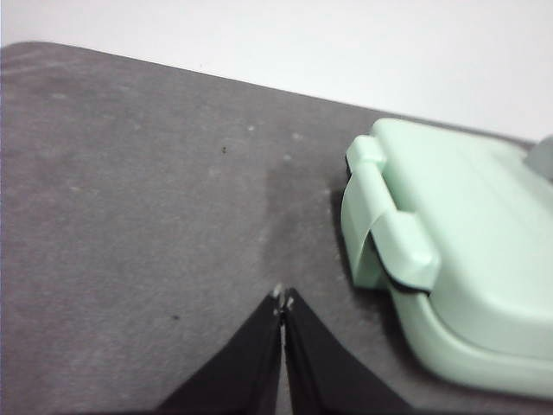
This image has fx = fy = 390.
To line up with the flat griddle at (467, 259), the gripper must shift right.
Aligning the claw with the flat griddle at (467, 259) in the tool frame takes 10 centimetres to the right and 4 centimetres down.
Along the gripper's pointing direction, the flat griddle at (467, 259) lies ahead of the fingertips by 10 centimetres.
